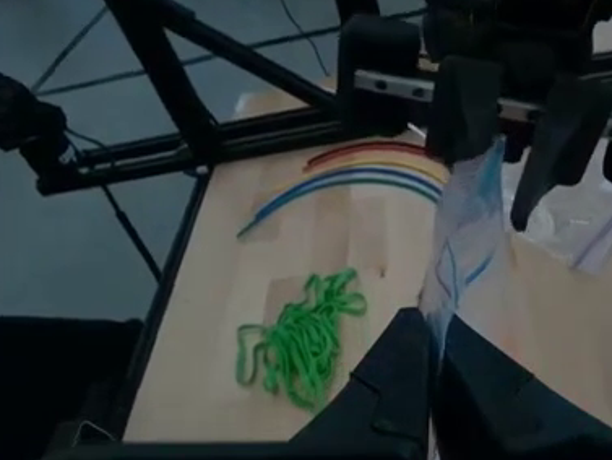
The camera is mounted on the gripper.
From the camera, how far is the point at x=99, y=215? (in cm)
206.1 centimeters

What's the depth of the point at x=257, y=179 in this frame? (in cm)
71.4 centimeters

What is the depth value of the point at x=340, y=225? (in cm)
60.5 centimeters

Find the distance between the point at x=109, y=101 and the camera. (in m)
2.714 meters

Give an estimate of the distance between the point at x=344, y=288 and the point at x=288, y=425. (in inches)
5.7 inches

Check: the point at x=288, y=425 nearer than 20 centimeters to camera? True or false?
False

